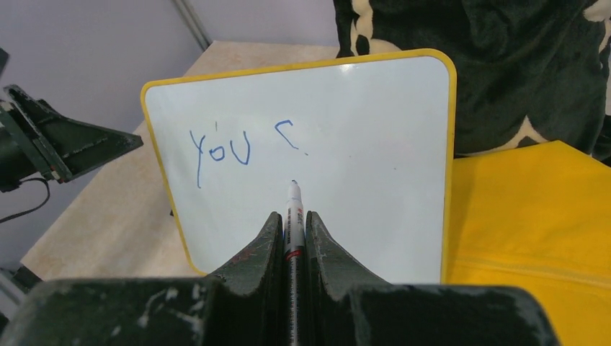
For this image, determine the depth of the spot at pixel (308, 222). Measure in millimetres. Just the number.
121
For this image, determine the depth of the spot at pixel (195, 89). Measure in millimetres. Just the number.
358
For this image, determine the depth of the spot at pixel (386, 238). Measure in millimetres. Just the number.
341
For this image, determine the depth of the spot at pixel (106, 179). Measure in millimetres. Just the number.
682
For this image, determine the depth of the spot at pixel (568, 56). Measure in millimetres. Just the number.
325
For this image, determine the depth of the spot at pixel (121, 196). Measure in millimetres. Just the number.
640
